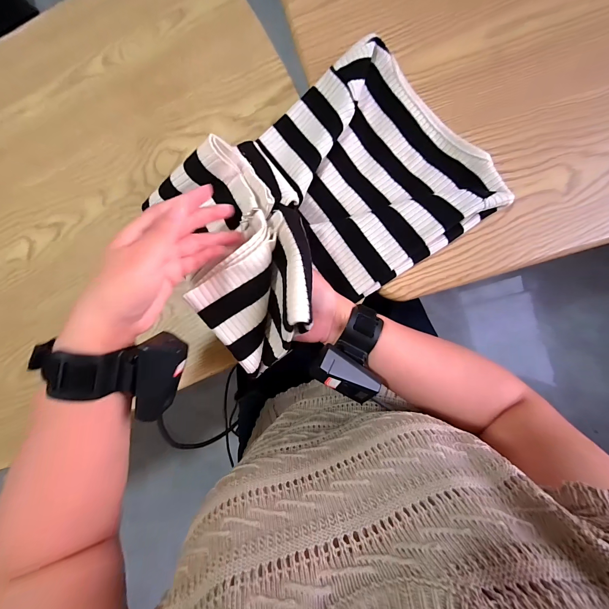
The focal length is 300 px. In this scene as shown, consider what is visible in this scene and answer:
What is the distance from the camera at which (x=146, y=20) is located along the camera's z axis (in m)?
0.416

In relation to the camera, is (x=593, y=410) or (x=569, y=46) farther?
(x=593, y=410)

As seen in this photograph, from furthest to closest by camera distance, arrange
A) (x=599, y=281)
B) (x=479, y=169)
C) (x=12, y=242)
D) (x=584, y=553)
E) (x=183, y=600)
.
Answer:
1. (x=599, y=281)
2. (x=12, y=242)
3. (x=479, y=169)
4. (x=183, y=600)
5. (x=584, y=553)

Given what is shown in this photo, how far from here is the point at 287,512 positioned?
207 mm

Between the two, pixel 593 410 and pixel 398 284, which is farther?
pixel 593 410

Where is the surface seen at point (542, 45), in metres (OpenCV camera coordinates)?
(0.276, -0.300, 0.343)

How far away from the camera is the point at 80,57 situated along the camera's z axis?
42.6 centimetres

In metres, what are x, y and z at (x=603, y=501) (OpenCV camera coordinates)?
(0.178, 0.117, 0.177)

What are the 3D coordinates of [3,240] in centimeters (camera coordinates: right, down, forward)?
(-42.9, -9.0, 42.1)

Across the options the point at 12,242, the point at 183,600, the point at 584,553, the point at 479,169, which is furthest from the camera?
the point at 12,242

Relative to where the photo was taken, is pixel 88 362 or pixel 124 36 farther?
pixel 124 36

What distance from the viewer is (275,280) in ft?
0.978

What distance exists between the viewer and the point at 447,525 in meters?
0.175

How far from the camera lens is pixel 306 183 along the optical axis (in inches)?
13.62

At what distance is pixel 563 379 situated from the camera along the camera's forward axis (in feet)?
3.709

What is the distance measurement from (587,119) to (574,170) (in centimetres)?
6.3

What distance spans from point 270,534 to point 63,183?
504 millimetres

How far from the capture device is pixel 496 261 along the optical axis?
33.1 cm

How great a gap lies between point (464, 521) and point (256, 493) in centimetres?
14.1

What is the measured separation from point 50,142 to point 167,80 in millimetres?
194

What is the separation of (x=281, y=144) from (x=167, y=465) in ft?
4.019

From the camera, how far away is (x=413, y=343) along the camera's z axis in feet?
0.997

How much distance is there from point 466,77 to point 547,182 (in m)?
0.158
